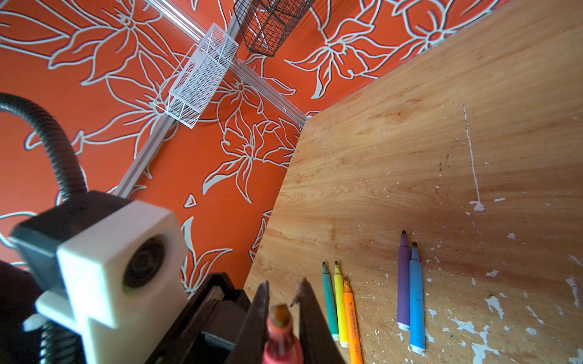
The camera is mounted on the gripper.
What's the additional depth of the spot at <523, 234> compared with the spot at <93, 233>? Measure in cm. 15.1 centimeters
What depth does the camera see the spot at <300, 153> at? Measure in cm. 76.6 centimeters
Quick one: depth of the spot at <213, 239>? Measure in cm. 66.2 centimeters
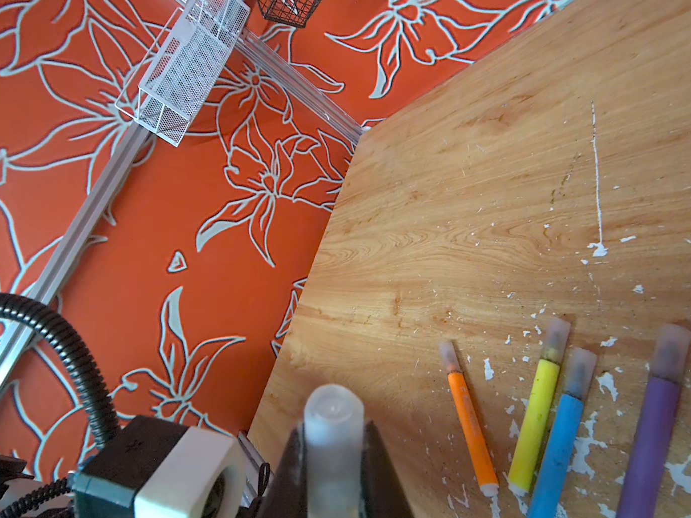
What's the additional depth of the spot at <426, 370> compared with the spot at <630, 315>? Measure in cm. 12.7 centimeters
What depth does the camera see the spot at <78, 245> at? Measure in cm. 56.0 centimeters
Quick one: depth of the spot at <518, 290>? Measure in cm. 34.4 centimeters
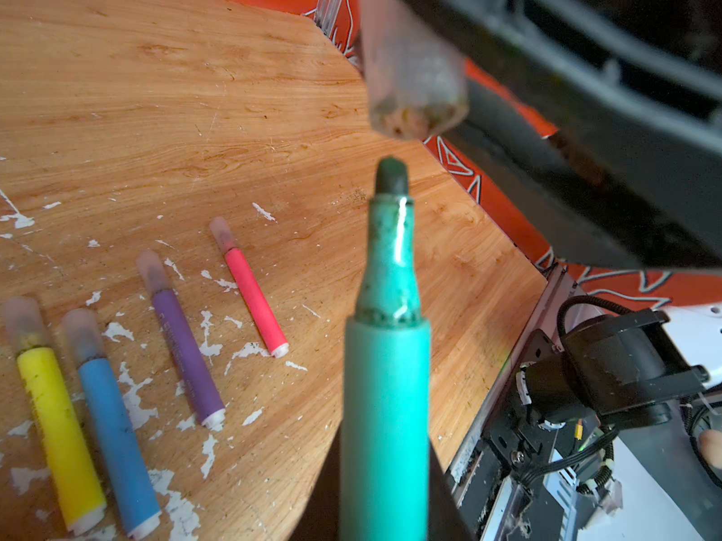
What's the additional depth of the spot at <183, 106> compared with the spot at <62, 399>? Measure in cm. 17.0 centimeters
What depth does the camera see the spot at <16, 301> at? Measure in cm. 19.8 centimeters
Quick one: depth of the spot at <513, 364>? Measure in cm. 37.4 centimeters
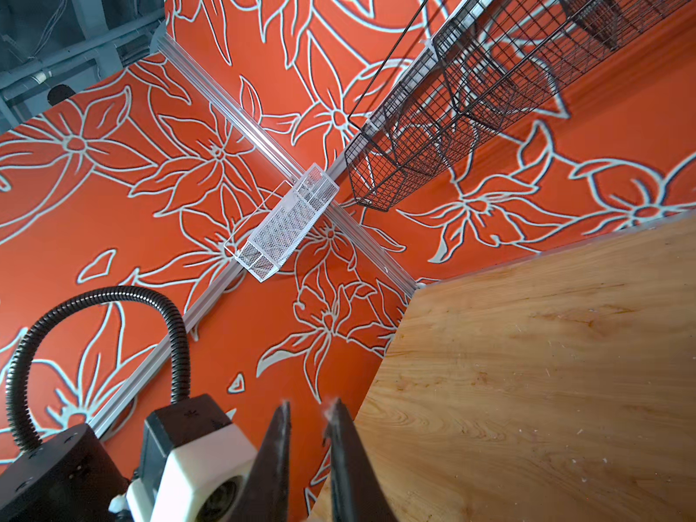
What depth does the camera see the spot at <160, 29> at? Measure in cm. 69.7 centimeters
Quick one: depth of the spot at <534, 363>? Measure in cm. 46.0 centimeters
